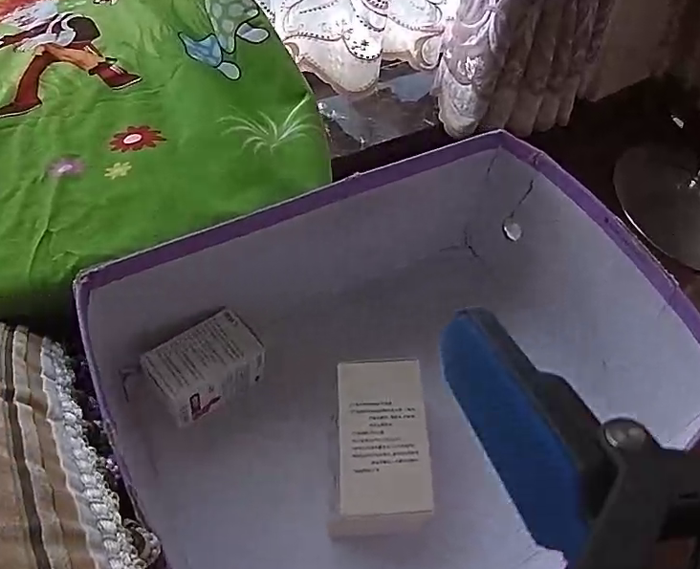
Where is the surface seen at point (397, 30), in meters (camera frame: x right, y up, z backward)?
(0.114, 0.514, -1.140)

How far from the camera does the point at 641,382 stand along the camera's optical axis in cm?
35.9

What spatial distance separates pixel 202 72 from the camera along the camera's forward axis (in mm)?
401

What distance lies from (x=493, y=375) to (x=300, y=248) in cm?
27.2

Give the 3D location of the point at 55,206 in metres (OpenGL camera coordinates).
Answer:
(-0.176, 0.043, -0.322)

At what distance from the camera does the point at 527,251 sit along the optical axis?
1.409 feet

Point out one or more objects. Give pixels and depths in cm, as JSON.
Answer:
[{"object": "smaller carton", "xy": [206, 365], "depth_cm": 34.6}]

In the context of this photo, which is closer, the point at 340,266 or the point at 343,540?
the point at 343,540

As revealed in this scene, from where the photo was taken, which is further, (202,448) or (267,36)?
(267,36)

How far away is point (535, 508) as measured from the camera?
0.285 feet

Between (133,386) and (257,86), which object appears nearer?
(133,386)

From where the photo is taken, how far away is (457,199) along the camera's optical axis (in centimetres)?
42.8

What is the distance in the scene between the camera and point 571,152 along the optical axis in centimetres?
133.9

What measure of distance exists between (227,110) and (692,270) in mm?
1168

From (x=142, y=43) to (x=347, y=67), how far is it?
73.3 cm

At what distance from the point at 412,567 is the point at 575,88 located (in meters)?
1.161

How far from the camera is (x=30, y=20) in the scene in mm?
468

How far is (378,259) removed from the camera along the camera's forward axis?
0.424 meters
